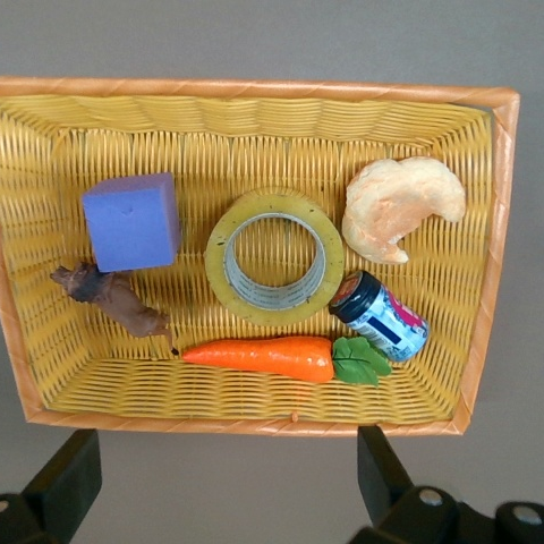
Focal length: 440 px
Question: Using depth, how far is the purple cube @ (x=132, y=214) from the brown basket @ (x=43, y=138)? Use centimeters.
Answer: ~10.8 centimeters.

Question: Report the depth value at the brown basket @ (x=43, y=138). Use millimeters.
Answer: ~354 millimeters.

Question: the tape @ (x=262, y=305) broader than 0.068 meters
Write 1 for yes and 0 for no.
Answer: 1

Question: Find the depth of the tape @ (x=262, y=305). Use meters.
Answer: ~0.371 meters.

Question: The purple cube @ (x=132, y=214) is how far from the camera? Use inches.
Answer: ~12.9 inches.

